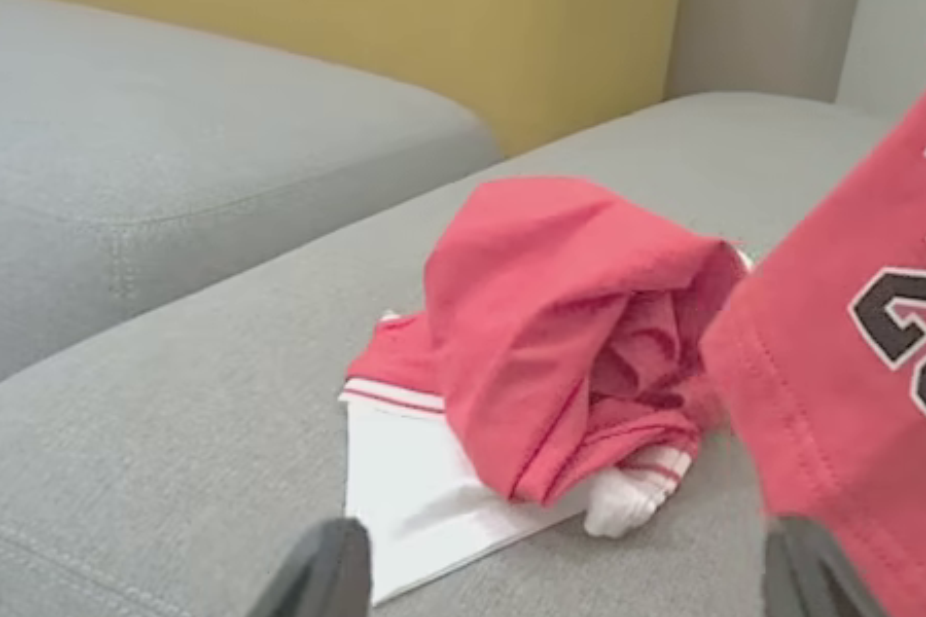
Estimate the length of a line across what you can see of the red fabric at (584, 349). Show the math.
Real span ≈ 13.9 cm
Endpoints: (437, 248), (703, 431)
Span in pixels = √((703 − 437)² + (431 − 248)²) = 323 px
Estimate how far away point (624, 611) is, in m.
0.384
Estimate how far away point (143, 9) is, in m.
1.340
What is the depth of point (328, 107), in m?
0.970
